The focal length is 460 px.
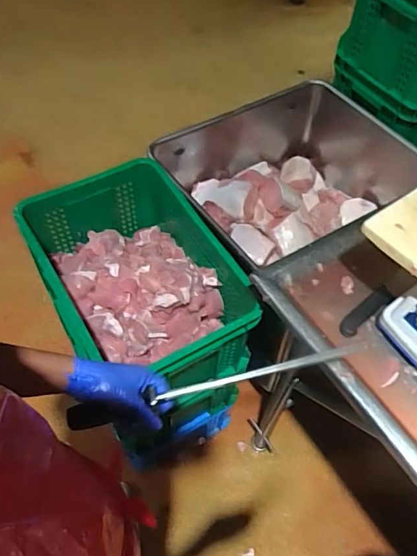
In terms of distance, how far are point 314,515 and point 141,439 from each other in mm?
680

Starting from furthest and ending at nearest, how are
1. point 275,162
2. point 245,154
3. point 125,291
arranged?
1. point 275,162
2. point 245,154
3. point 125,291

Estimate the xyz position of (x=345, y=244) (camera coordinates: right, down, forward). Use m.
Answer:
(0.276, -0.066, 0.939)

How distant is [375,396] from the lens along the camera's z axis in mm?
757

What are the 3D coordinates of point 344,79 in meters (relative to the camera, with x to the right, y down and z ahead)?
(0.430, -0.623, 1.520)

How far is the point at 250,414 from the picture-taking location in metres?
1.561

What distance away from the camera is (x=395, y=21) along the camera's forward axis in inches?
51.46

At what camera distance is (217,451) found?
4.928ft

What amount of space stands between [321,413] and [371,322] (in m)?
0.712

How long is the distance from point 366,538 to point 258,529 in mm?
340

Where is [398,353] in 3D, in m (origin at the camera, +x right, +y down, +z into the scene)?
(0.335, 0.134, 0.801)

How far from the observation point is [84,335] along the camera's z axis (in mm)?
958

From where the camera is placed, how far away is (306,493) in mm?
1437

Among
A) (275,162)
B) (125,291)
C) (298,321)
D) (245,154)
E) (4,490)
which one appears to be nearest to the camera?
(4,490)

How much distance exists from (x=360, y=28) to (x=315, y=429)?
4.054 ft

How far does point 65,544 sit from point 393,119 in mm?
1458

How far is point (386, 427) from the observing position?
70.2cm

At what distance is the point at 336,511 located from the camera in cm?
140.6

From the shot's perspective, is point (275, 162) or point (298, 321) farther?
point (275, 162)

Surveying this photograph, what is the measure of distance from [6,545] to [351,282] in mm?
763

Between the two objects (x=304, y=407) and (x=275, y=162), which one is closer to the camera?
(x=304, y=407)

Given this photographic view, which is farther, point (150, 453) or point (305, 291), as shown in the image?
point (150, 453)

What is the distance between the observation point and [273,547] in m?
1.345
